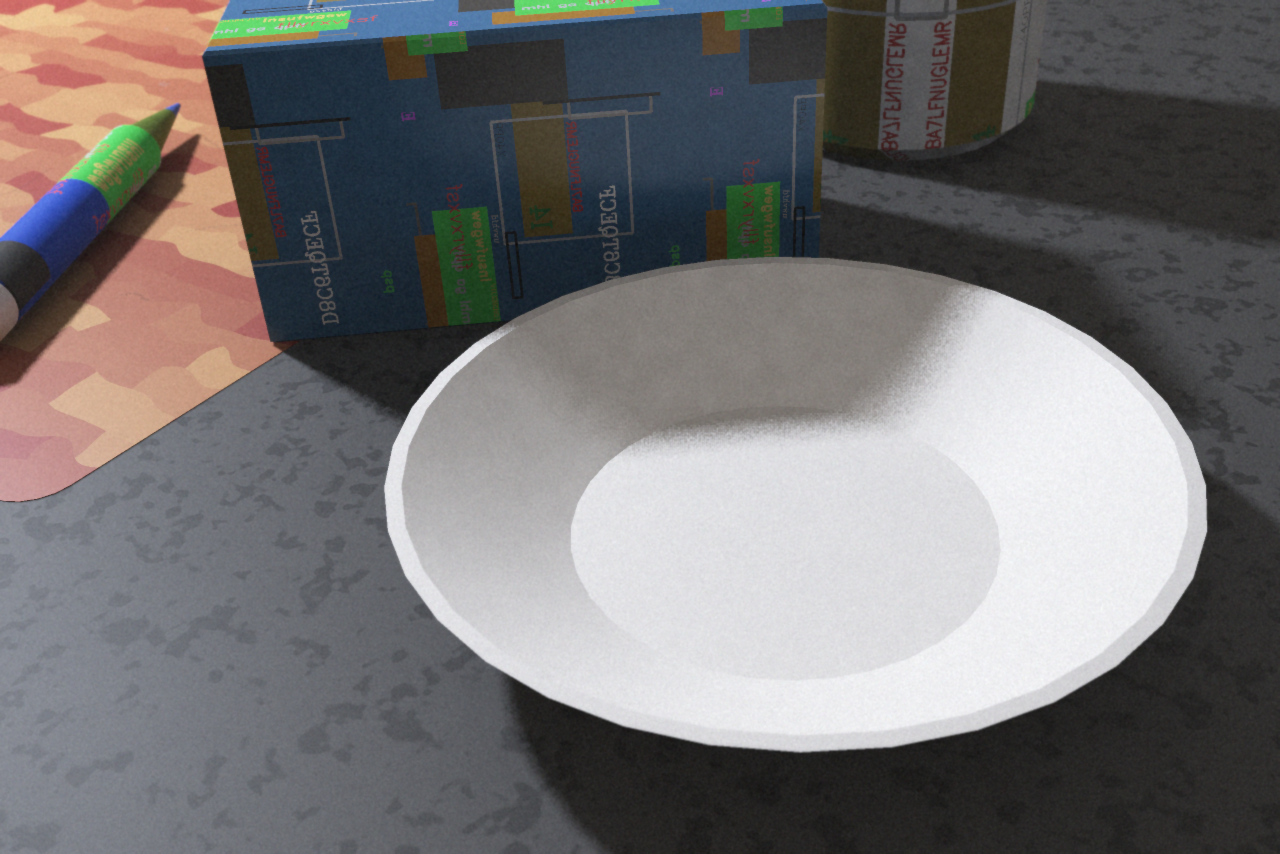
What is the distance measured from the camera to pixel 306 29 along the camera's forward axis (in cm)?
29.2

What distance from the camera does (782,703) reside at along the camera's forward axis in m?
0.208

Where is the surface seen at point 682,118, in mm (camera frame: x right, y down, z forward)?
(10, -70, 302)

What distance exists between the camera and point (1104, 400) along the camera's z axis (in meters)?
0.255

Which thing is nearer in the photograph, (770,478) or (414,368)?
(770,478)

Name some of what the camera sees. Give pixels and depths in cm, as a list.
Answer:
- plate (796, 503): 25.8 cm

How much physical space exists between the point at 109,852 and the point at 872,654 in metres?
0.124

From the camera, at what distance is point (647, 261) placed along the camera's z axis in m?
0.321

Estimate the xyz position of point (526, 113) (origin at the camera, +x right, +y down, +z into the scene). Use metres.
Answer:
(-0.025, -0.070, 0.297)

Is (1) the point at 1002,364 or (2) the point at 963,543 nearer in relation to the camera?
(2) the point at 963,543

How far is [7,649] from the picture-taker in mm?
241

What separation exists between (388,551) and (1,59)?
0.355 m

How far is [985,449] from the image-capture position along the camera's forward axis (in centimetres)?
26.5

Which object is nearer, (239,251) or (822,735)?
(822,735)

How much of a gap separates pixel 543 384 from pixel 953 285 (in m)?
0.090

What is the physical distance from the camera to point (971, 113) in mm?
383

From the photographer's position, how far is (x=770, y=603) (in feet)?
0.773

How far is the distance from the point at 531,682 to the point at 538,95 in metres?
0.149
